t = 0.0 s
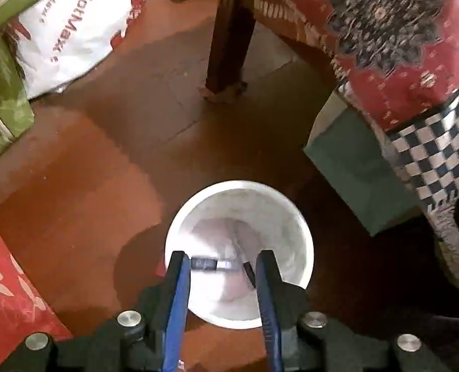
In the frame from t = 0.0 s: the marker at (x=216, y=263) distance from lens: 0.52 m
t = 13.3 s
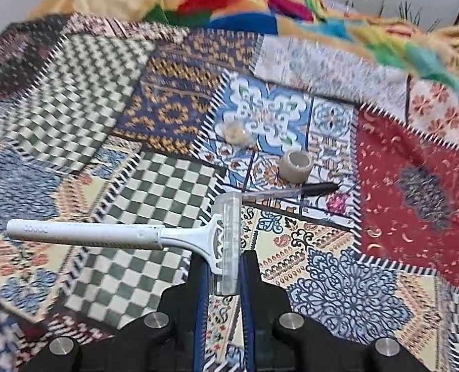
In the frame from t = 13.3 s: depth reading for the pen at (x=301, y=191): 0.35 m
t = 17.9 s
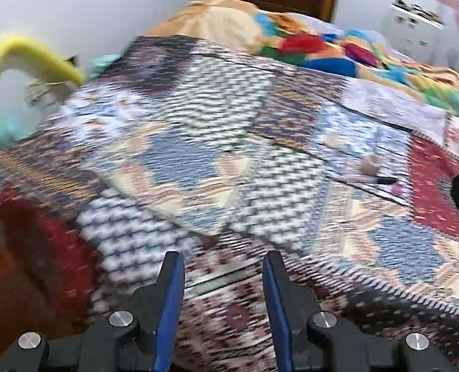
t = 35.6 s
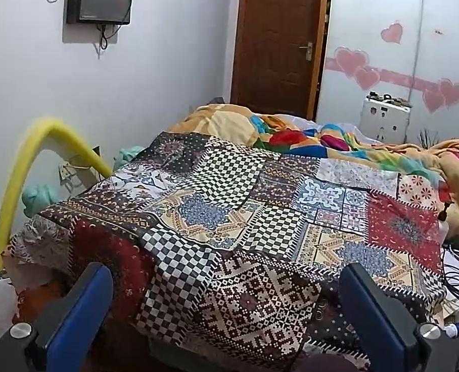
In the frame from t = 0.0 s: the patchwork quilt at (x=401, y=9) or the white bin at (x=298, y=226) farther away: the white bin
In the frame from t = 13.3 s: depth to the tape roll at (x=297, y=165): 0.37 m
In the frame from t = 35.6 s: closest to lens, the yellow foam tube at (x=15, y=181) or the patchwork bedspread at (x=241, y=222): the patchwork bedspread
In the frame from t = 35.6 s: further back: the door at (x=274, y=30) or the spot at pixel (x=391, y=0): the door at (x=274, y=30)
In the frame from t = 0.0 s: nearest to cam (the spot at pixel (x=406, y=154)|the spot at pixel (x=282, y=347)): the spot at pixel (x=282, y=347)
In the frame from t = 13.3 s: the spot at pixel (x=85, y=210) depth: 0.30 m
